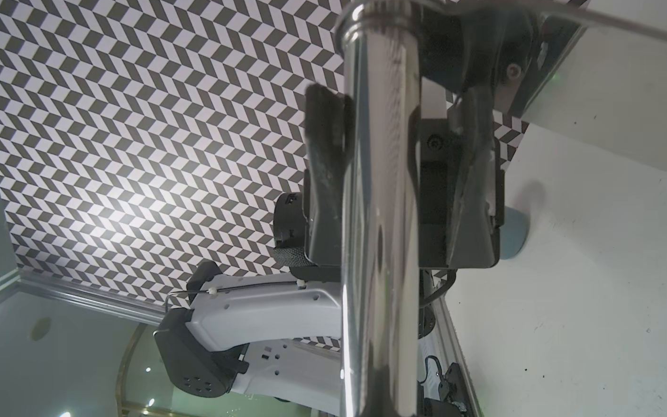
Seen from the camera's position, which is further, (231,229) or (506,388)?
(231,229)

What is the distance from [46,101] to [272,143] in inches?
15.74

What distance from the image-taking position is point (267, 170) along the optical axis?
0.631m

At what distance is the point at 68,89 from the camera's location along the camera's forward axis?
0.601 meters

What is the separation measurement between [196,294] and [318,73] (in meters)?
0.377

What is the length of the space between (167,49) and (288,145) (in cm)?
23.3

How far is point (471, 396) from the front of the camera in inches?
16.34

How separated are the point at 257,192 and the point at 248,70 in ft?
0.680

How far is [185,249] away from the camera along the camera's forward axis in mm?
735

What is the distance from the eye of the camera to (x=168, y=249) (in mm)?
739

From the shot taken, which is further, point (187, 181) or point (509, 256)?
point (187, 181)

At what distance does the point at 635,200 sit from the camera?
0.273 m

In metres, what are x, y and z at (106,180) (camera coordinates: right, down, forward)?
(-0.449, -0.048, 0.670)

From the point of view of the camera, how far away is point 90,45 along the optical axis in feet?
1.862

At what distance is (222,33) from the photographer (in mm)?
540

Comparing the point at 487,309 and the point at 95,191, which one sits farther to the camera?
the point at 95,191

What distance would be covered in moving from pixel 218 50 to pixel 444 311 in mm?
565

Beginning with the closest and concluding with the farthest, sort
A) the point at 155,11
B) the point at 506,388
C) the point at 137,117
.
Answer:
the point at 506,388
the point at 155,11
the point at 137,117

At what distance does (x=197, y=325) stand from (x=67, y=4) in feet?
1.724

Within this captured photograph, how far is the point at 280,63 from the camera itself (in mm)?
550

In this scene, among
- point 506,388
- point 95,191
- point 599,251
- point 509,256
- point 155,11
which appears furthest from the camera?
point 95,191

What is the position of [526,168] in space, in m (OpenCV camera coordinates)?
(0.275, -0.051, 0.444)

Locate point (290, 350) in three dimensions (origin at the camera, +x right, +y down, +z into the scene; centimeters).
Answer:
(-5.3, 16.8, 38.8)
